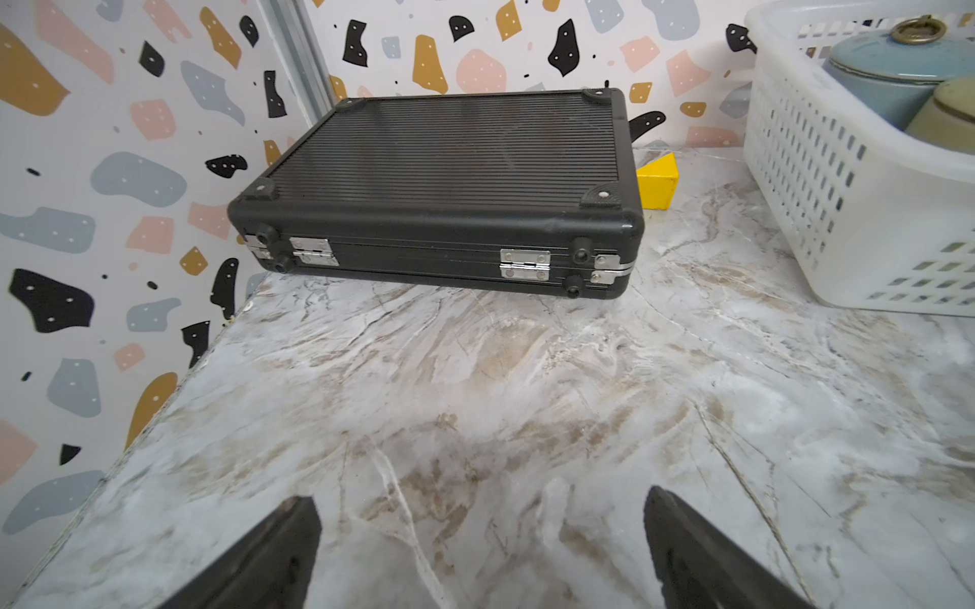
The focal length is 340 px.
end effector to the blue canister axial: 19.3 centimeters.
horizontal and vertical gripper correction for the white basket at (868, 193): 19.3 centimeters right and 6.2 centimeters up.
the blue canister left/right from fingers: 25.2 centimeters right.
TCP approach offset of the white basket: 11.5 centimeters.
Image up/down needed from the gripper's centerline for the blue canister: Up.
